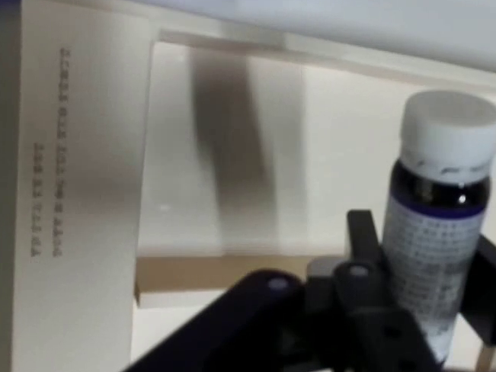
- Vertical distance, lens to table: 206 millimeters
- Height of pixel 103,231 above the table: 30 millimeters
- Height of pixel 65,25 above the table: 30 millimeters
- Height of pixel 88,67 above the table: 30 millimeters
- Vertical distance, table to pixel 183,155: 0 millimeters
